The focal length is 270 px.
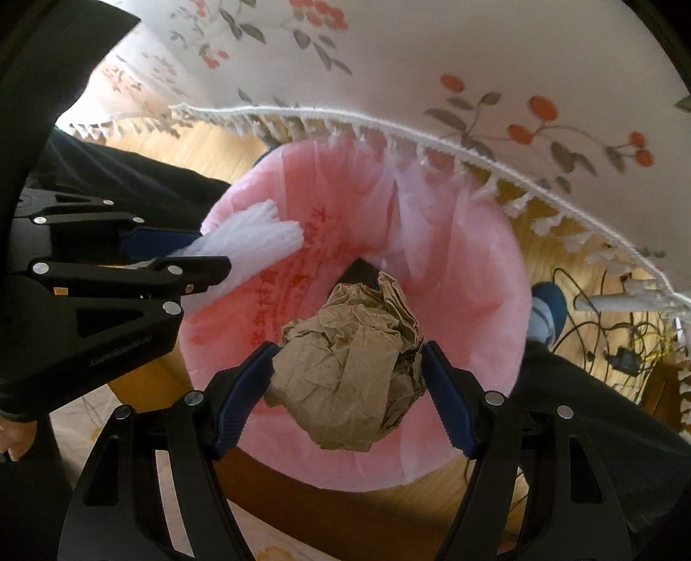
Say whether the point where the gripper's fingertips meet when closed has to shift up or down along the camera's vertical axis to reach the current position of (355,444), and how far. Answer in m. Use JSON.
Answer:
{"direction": "down", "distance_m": 0.026}

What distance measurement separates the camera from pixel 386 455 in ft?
0.593

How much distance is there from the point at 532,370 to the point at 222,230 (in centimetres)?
32.9

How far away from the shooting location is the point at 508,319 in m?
0.163

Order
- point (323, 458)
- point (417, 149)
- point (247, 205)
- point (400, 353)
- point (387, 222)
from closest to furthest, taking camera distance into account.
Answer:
1. point (400, 353)
2. point (417, 149)
3. point (323, 458)
4. point (247, 205)
5. point (387, 222)

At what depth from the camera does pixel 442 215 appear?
213 mm

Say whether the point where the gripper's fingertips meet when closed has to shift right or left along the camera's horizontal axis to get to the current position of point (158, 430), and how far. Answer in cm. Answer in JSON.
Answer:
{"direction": "left", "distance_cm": 5.7}

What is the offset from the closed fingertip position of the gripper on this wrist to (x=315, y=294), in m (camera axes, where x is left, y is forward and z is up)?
(0.043, 0.269, 0.017)

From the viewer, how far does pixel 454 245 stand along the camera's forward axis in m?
0.221

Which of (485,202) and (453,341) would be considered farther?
(453,341)

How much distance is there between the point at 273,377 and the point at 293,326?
0.073ft

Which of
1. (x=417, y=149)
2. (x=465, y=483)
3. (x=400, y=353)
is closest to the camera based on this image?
(x=400, y=353)

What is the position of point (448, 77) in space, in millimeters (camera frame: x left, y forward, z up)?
(-40, 73, 78)

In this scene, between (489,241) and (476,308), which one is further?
(476,308)

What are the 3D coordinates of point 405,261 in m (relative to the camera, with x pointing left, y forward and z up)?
(-0.080, 0.338, 0.027)

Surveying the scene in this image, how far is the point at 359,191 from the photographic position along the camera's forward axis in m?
0.251

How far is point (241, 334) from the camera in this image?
0.915 feet

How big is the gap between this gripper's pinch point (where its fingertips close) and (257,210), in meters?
0.112

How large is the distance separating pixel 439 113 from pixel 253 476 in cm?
47.5

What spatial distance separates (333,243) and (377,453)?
26.7cm

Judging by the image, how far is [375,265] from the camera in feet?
1.309

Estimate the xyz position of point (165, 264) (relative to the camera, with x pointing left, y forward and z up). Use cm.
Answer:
(8.0, 10.0, 0.8)

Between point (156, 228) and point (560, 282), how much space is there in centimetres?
58.7

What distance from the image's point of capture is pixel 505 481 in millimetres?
39

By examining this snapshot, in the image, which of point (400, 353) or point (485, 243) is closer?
point (400, 353)

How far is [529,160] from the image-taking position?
8.8cm

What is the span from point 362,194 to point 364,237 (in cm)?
9.5
